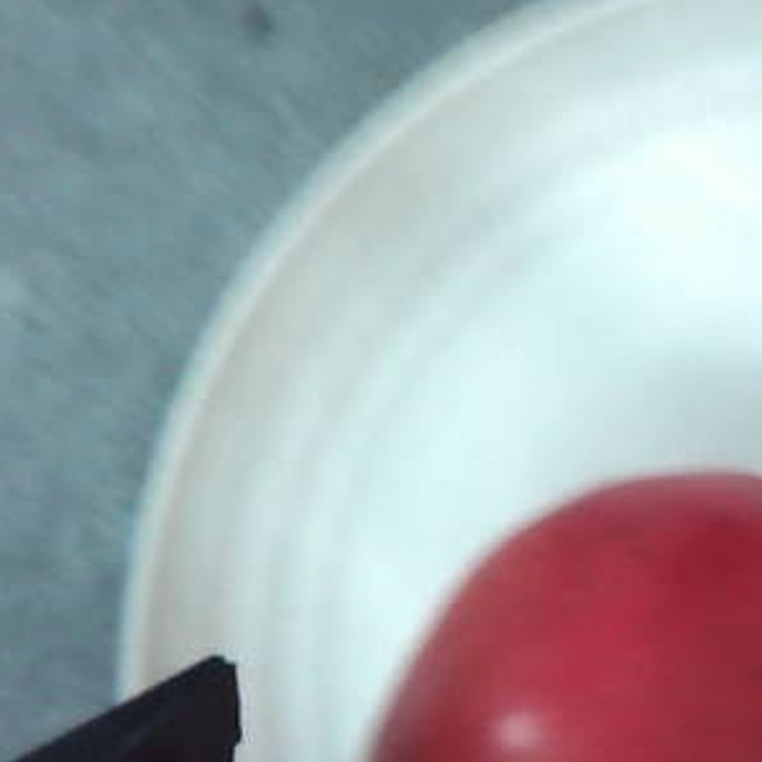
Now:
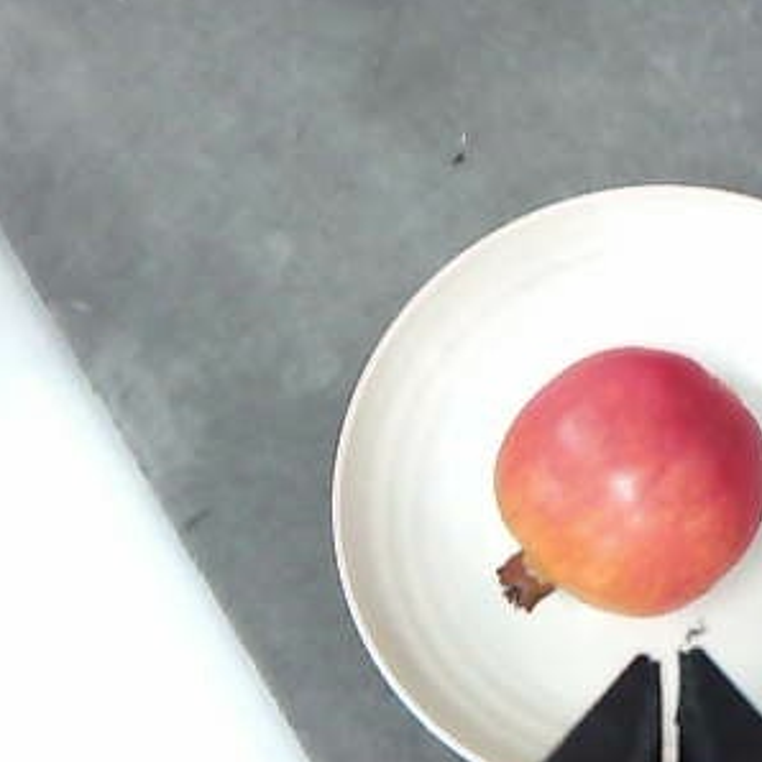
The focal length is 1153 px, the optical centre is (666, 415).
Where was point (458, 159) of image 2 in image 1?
[260, 25]
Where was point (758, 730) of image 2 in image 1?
on the gripper
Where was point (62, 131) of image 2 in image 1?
out of view
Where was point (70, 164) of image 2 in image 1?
out of view
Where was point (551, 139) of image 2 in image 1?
out of view
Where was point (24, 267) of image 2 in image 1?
out of view
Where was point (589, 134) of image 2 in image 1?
out of view
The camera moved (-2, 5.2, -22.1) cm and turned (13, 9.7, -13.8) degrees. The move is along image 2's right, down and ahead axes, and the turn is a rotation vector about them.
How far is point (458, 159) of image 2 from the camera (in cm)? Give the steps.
Same point in image 1: (260, 25)
Lens distortion: small
With the camera's turn undone = (260, 25) rotated by (-13, -9.7, 13.8) degrees = (136, 174)
Parallax in x = 136 - 458 = -322 px
Pixels from centre = 136 - 666 = -530 px
Depth = (focal length * move right - pixels from centre * move ahead) / parallax = (1153 * (-2) - (-530) * (-22.1)) / (-322) = (-2306 - 11713) / (-322) = -14019 / (-322) = 43.5 cm
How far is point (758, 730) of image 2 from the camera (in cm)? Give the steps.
Same point in image 1: it moves with the camera, so can't triangulate
Depth ~ 10.4 cm
